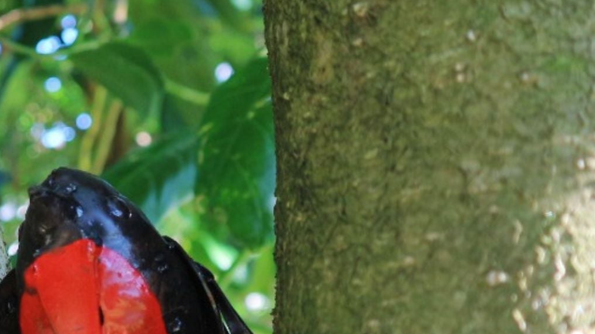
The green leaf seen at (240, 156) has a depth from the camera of 0.924 metres.
